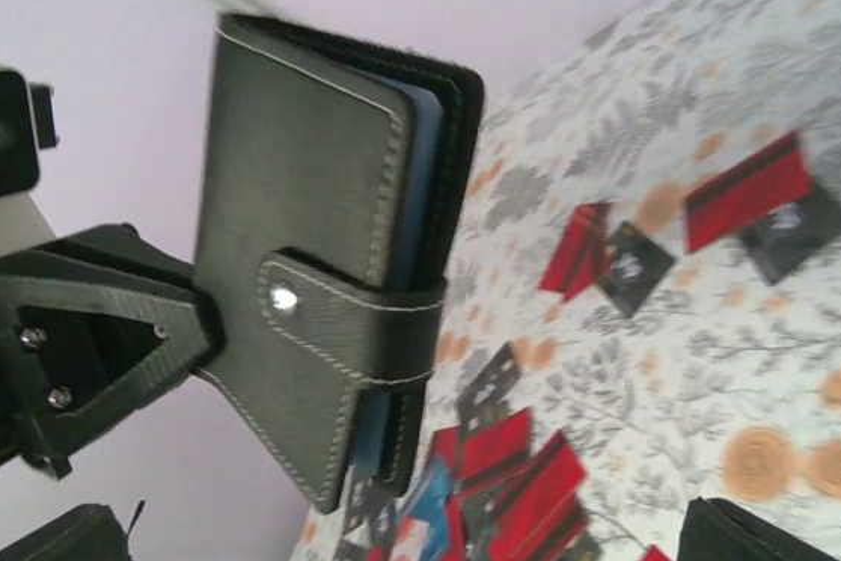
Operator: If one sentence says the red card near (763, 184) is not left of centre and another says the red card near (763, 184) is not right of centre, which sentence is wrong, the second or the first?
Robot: The second
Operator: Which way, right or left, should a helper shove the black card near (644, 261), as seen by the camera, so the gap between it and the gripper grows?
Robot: Right
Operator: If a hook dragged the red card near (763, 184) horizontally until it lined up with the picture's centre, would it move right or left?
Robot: Left
